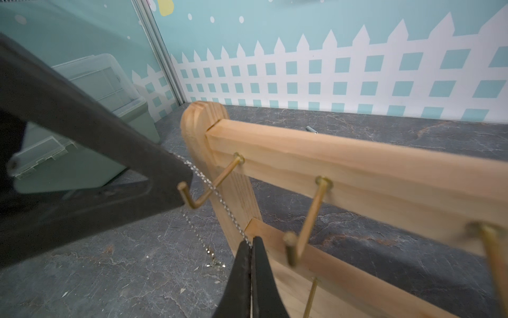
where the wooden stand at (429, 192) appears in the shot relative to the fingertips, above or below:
Above.
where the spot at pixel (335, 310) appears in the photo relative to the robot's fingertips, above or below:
Below.
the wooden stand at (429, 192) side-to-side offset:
Right: 5.0 cm.
